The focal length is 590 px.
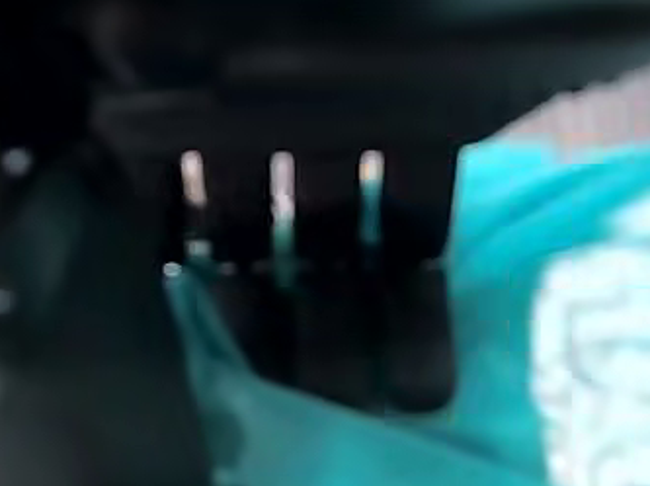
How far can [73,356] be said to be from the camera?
74 mm

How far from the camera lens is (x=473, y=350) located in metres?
0.152

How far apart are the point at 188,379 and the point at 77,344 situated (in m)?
0.024

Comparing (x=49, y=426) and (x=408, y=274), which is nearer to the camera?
(x=49, y=426)

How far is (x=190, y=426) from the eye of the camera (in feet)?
0.311

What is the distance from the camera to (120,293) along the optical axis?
76 millimetres

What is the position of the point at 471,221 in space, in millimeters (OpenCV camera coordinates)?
(42, -6, 168)

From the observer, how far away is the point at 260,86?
0.204ft

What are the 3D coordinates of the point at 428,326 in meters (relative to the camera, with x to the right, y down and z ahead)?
(0.022, 0.018, 0.123)

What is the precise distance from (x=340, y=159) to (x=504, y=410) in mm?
83

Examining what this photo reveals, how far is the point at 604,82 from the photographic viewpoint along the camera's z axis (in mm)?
67

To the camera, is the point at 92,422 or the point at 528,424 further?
the point at 528,424

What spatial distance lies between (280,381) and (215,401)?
1.4 cm

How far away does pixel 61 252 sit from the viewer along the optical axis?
66 mm

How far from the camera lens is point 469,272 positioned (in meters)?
0.162

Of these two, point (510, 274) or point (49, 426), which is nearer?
point (49, 426)

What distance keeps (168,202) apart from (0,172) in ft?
0.101

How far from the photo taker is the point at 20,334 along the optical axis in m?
0.066

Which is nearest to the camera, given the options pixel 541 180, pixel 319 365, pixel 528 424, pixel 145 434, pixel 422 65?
pixel 422 65

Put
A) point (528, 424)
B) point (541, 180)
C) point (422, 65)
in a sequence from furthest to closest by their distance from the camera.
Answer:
1. point (541, 180)
2. point (528, 424)
3. point (422, 65)

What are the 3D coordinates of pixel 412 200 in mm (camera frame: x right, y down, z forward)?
(17, -8, 116)

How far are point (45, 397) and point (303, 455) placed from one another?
62mm
